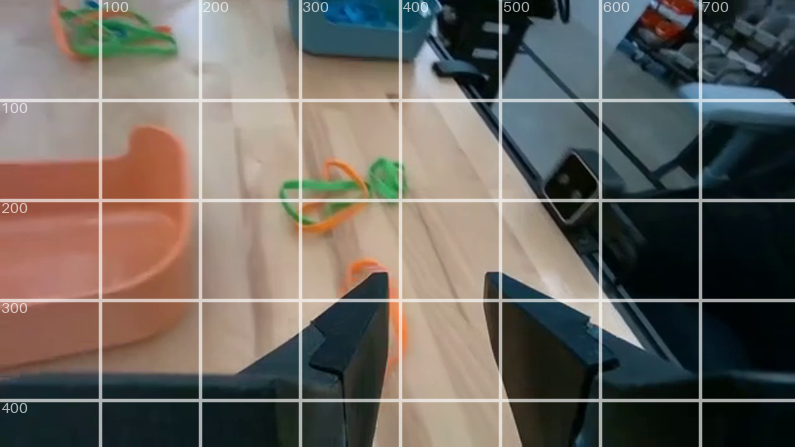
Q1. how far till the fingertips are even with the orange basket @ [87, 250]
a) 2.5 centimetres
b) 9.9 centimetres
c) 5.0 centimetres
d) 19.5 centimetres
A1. b

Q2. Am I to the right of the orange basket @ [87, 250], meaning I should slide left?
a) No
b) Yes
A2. b

